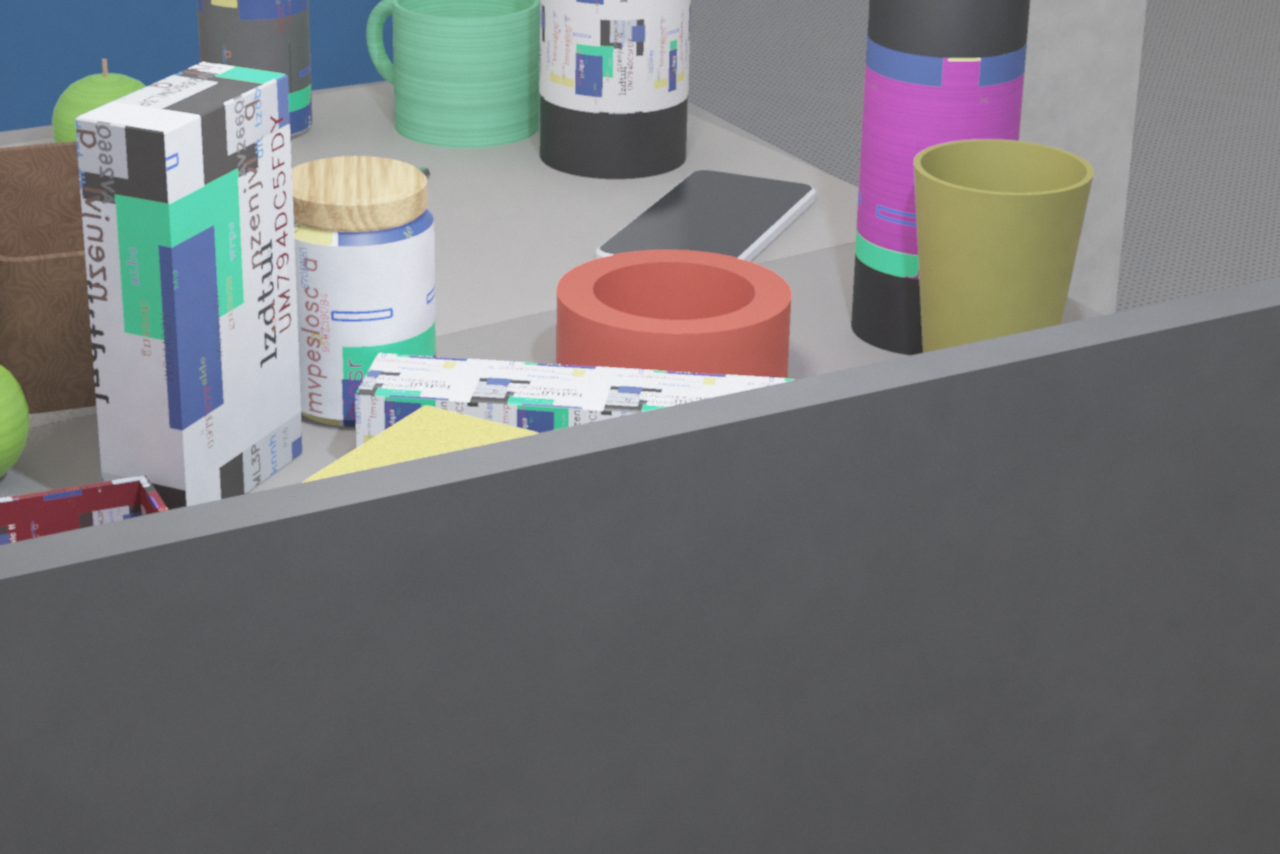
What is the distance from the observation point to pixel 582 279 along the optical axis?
46.70 inches

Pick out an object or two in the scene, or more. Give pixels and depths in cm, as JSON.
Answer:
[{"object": "phone", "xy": [714, 216], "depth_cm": 139.2}, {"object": "jar", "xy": [359, 275], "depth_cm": 110.8}]

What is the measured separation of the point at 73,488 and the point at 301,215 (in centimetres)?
16.6

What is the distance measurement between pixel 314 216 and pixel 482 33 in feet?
1.381

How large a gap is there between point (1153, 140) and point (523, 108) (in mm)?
2377

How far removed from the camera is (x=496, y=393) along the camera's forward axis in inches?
42.66

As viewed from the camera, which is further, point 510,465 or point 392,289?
point 392,289

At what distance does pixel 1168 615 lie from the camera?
92.1 centimetres

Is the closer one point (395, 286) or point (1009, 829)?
point (1009, 829)

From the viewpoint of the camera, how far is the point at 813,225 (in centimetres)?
140.6

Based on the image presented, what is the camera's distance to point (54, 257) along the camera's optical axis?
112.5cm

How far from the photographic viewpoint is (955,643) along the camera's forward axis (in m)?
0.872

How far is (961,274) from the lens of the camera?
1.140m

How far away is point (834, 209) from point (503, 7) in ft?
0.905

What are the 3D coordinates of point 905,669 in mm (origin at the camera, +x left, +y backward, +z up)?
(-91, -865, -83)

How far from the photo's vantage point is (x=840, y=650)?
84.6 cm

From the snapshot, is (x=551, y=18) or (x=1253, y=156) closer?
(x=551, y=18)

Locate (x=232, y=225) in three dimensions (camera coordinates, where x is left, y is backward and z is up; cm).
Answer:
(16.6, -102.7, 8.2)
